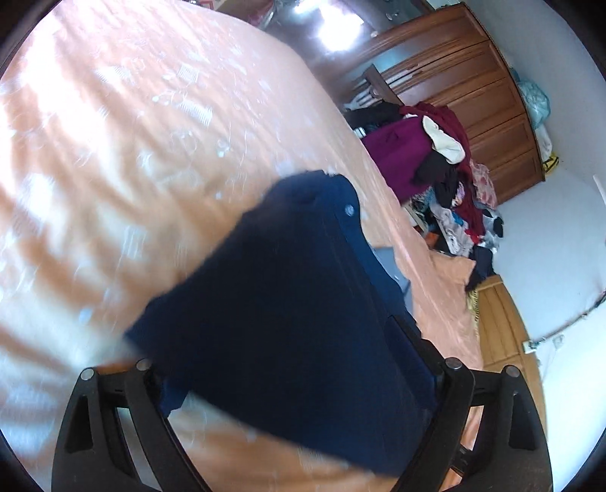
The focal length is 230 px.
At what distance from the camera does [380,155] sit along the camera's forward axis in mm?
1286

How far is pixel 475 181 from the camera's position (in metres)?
1.400

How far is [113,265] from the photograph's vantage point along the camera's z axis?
3.06 inches

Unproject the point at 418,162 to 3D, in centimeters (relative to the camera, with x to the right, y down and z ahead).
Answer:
(74.5, -57.3, 127.1)

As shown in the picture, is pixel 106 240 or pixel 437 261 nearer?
pixel 106 240

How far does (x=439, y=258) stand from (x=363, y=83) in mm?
1425

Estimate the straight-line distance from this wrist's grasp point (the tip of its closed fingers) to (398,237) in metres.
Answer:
0.637

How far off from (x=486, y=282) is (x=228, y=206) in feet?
6.133

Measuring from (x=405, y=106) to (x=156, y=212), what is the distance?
6.070 feet

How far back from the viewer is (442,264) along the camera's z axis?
4.118ft

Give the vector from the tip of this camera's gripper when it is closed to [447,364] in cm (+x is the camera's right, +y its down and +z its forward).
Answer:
(5.5, 0.7, -6.3)

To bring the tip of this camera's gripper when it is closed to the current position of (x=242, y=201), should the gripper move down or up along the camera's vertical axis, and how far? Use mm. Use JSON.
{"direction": "up", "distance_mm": 73}

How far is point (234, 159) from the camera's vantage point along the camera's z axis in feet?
0.588

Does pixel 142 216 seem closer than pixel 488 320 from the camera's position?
Yes

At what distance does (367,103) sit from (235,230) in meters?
1.894

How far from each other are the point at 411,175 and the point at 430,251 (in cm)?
50.5

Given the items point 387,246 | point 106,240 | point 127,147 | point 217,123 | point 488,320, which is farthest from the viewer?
point 488,320

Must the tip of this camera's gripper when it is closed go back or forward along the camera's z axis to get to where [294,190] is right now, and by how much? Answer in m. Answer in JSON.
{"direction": "forward", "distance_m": 0.096}

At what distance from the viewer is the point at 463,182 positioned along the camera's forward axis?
143.4 cm

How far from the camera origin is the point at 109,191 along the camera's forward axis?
3.23 inches

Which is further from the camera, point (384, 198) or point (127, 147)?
point (384, 198)

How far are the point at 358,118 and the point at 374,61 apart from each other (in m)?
0.691

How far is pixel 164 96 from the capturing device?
0.132 meters

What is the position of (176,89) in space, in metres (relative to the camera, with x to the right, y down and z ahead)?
(-0.110, -0.143, 0.145)

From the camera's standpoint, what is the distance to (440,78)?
1252mm

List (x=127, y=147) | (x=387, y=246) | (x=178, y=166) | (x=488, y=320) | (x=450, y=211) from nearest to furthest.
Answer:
(x=127, y=147) < (x=178, y=166) < (x=387, y=246) < (x=488, y=320) < (x=450, y=211)

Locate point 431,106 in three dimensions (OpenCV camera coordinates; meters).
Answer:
(1.030, -1.162, 1.370)
